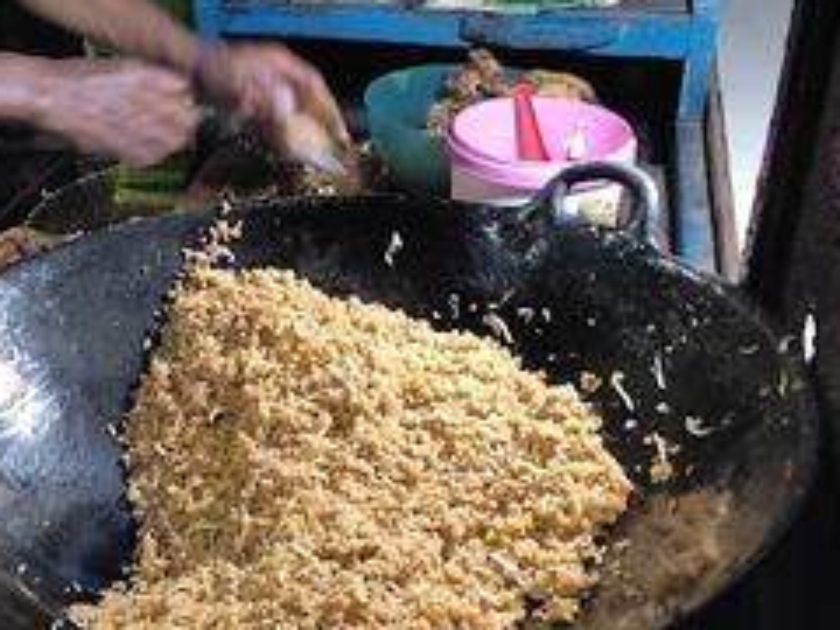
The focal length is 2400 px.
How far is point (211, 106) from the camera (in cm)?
190.6
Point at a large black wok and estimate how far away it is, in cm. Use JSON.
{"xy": [57, 369], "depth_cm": 163.0}
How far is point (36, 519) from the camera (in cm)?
158.5
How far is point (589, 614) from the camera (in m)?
1.48
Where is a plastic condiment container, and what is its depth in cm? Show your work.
Pixel: (530, 176)
Endpoints: (446, 148), (635, 152)
Size in the image = sqrt((635 - 446)^2 + (152 - 148)^2) = 189 px
True size ≈ 16.6 cm
Depth = focal length * true size / size in the image = 2400 * 16.6 / 189 = 210.8 cm
